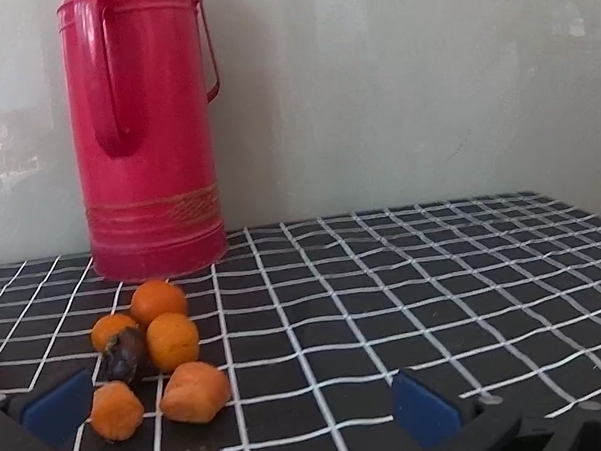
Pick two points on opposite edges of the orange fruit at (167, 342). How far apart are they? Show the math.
Actual size ≈ 3.3 cm
Opposite edges: (149, 352), (196, 328)
Size in pixels = sqrt((196 - 149)^2 + (352 - 328)^2) = 53 px
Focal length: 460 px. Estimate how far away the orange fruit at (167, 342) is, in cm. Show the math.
Distance from the camera = focal length * actual size / size in pixels = 460 * 3.3 / 53 = 28.6 cm
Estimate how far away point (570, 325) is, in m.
0.274
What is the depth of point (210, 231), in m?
0.465
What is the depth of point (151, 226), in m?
0.429
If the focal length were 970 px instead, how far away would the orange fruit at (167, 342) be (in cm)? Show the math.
Distance from the camera = focal length * actual size / size in pixels = 970 * 3.3 / 53 = 60.4 cm
